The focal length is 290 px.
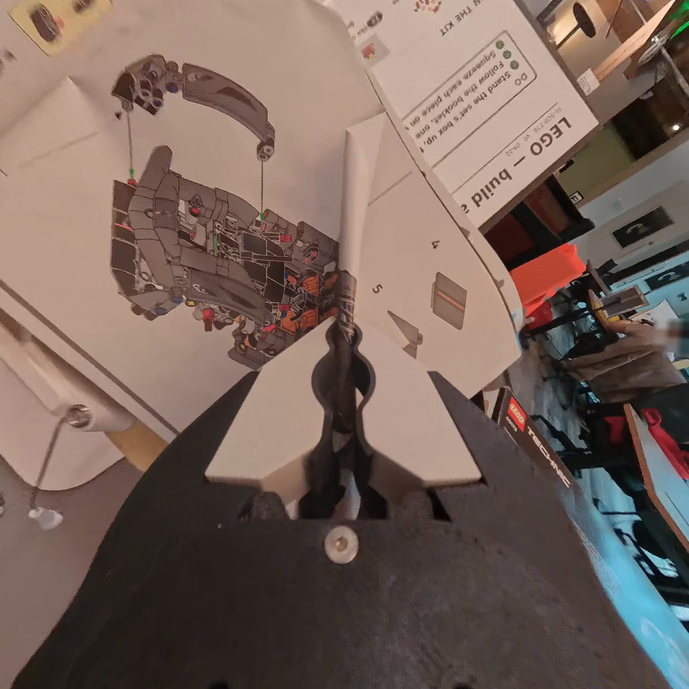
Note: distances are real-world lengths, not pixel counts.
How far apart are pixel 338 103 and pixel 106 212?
11.7 centimetres

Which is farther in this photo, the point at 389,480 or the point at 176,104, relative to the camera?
the point at 176,104

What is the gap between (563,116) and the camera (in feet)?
0.52

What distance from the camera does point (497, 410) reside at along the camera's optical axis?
0.707ft

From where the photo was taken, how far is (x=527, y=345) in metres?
3.38

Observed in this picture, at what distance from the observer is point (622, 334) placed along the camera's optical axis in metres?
2.96

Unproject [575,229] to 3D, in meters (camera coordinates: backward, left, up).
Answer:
(-0.722, -0.576, 0.288)

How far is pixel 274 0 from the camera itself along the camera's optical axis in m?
0.12

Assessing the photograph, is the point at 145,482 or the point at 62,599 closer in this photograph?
the point at 145,482

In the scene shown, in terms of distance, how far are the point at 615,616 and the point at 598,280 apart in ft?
18.33

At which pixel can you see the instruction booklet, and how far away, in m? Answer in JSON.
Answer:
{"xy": [186, 242], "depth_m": 0.139}

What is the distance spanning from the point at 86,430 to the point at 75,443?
17.4 cm

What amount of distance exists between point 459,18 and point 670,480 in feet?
8.35

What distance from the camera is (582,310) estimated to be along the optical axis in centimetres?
323.1

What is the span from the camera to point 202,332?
14.7cm

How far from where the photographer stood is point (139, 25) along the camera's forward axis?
0.12 m

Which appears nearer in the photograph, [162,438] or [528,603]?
[528,603]

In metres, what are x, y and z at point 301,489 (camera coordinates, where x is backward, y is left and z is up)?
(-0.071, 0.011, -0.036)
